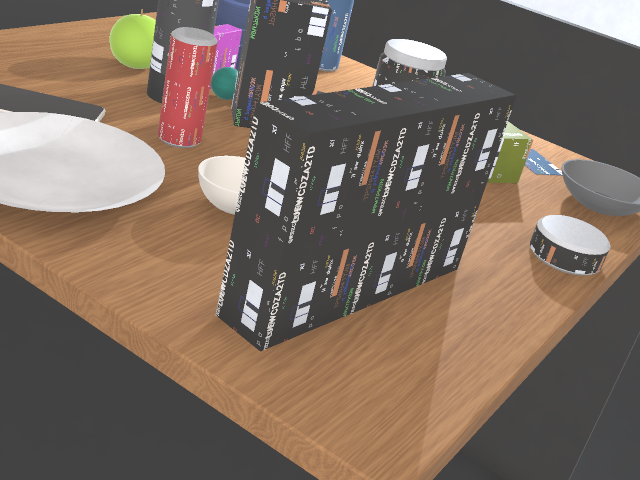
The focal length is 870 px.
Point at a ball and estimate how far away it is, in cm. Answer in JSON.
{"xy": [224, 82], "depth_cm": 117.8}
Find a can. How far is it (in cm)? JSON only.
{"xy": [187, 87], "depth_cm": 99.6}
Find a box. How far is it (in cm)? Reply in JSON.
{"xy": [356, 199], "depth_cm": 71.2}
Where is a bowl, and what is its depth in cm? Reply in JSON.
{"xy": [604, 185], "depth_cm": 120.3}
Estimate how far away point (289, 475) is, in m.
1.667
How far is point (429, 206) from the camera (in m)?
0.807
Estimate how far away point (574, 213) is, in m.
1.124
